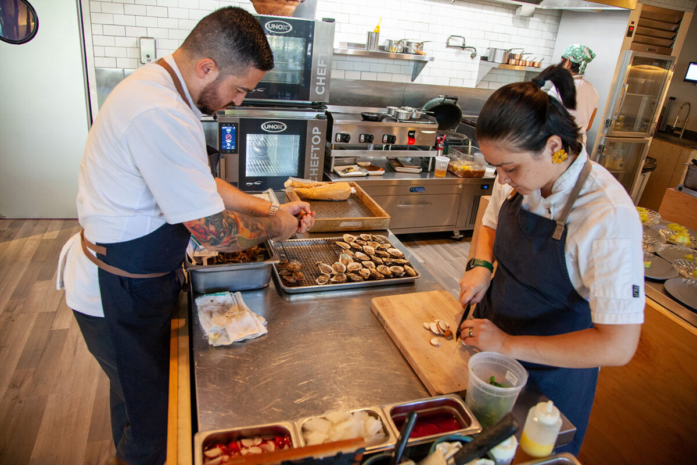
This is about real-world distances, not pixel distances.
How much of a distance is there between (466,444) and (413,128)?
3873 mm

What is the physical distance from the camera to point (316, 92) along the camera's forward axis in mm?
4141

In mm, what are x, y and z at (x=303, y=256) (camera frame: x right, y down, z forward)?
(-208, 111, 2154)

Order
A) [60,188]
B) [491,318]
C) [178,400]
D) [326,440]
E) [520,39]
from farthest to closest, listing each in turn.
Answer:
[520,39], [60,188], [491,318], [178,400], [326,440]

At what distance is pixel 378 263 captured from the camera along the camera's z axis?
2.13m

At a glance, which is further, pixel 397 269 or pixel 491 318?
pixel 397 269

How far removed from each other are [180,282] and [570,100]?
1462mm

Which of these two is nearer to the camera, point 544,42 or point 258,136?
point 258,136

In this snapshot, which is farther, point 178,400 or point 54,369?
point 54,369

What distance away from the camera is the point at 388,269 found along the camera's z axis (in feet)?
6.80

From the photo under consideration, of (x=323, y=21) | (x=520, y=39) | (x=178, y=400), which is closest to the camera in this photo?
(x=178, y=400)

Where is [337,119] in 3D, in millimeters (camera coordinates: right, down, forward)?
(-109, -1089, 4500)

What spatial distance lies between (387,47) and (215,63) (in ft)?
13.0

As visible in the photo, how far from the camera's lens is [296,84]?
4078 millimetres

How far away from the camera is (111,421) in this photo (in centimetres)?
205

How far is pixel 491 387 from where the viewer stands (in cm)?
123

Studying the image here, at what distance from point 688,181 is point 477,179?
6.12 feet

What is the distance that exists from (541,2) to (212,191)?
3.27m

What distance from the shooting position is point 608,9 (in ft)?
17.3

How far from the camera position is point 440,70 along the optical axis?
17.8 ft

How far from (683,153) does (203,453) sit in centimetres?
707

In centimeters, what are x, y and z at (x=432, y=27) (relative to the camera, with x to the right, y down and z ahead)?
(94, -229, 521)

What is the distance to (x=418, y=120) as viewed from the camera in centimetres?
469
